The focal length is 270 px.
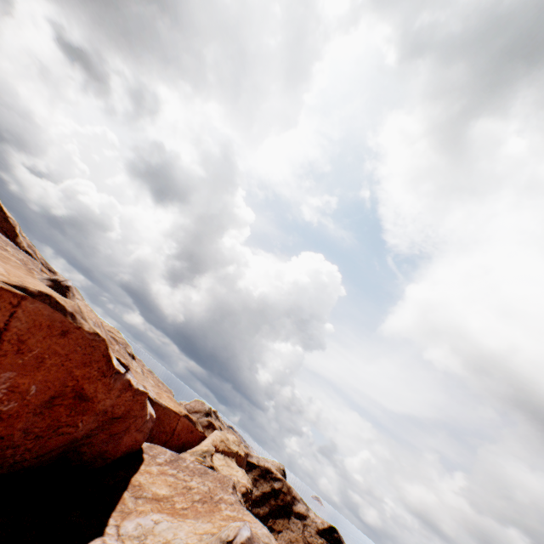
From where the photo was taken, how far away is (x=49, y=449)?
52.4 ft

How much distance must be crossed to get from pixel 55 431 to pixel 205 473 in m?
13.6

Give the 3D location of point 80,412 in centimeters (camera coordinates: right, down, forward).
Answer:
(-1098, 806, 1558)

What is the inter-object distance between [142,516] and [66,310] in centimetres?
1444

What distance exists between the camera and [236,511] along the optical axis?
20016mm

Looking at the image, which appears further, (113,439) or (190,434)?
(190,434)

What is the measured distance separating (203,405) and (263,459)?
15.4m

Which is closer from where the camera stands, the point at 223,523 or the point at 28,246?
the point at 223,523

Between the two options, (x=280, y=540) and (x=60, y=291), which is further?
(x=280, y=540)

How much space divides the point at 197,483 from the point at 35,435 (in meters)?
13.3

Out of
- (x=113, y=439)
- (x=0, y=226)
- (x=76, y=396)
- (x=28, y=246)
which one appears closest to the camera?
(x=76, y=396)

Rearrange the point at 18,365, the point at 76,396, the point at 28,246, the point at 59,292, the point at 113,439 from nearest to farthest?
the point at 18,365, the point at 76,396, the point at 113,439, the point at 59,292, the point at 28,246

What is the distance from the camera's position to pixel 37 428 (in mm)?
13969

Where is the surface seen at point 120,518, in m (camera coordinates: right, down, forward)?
(-9.22, 14.96, 16.53)

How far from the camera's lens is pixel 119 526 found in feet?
52.0

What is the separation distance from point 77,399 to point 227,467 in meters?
28.3

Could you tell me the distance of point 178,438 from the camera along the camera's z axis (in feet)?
118

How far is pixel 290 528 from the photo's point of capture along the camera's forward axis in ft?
129

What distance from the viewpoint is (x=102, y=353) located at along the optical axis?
14.7m

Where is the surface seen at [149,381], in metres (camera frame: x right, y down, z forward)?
(-19.69, 17.51, 43.59)

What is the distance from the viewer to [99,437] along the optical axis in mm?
19875

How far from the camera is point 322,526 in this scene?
39438 mm

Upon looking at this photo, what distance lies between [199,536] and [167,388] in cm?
5871
